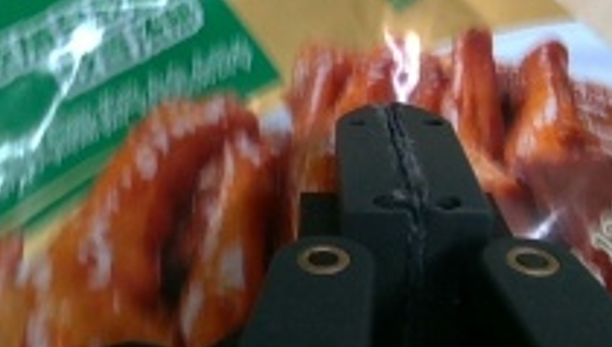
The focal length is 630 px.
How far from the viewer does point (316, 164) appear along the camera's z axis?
95 mm

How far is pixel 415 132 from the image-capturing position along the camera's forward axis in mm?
92

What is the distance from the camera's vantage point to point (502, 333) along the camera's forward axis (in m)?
0.065

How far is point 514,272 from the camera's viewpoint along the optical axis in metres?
0.070

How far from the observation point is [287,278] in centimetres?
7.0

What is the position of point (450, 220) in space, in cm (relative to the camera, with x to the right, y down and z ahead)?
(1.7, 0.6, 7.6)

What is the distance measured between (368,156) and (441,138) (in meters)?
0.012

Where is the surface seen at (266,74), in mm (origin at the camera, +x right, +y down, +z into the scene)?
(-6, -16, 100)

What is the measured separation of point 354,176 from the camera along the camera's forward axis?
0.272 ft

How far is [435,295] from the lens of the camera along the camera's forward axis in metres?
0.078

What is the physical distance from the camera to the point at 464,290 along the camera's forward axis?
76 millimetres

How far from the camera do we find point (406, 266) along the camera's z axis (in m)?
0.078

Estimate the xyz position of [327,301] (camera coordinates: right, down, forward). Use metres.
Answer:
(0.002, 0.013, 0.065)
